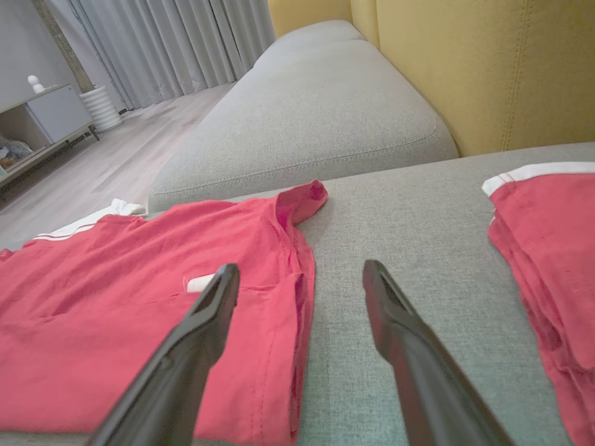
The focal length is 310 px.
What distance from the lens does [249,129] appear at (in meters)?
0.610

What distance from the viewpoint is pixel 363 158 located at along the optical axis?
47.4 cm

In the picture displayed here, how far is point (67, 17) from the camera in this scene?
9.661 ft

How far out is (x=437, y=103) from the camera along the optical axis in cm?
59.9

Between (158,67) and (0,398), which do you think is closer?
(0,398)

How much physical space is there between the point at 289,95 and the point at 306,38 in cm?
115.4

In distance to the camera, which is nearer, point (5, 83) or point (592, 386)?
point (592, 386)

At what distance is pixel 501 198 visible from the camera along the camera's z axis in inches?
7.52

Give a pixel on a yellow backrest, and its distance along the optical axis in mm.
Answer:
(519, 68), 364 mm

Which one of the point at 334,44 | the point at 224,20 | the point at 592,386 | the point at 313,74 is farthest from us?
the point at 224,20

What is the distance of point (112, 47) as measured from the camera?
3242 millimetres

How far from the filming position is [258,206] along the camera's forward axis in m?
0.287

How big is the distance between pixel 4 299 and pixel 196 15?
3.571 meters

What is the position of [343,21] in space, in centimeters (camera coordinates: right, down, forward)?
(29.3, -127.8, 202.6)

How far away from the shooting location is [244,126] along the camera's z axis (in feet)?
2.075

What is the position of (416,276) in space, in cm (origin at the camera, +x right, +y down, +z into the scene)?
(7.6, 3.4, 19.2)

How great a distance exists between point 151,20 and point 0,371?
380.5 centimetres

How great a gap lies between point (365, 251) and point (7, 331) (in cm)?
27.4
